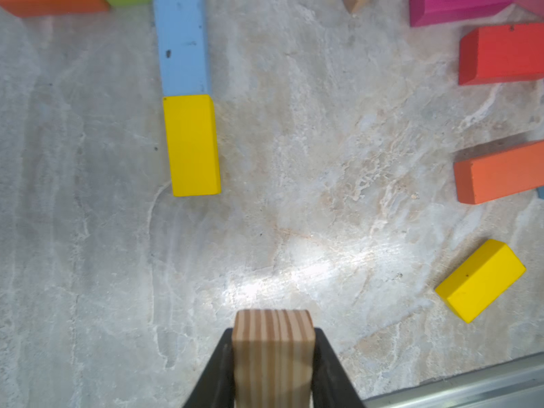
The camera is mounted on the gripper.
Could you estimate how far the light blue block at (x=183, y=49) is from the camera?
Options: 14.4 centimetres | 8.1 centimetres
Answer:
14.4 centimetres
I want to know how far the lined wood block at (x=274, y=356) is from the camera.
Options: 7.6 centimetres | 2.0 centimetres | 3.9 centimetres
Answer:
7.6 centimetres
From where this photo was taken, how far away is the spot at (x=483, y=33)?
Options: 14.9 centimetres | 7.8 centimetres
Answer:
14.9 centimetres
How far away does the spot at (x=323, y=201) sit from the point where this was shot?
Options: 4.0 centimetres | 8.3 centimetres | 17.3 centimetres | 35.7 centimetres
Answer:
17.3 centimetres
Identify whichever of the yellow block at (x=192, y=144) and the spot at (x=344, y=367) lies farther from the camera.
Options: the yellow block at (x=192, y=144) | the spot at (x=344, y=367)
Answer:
the spot at (x=344, y=367)
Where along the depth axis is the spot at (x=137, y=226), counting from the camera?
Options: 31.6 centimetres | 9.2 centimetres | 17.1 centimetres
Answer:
17.1 centimetres
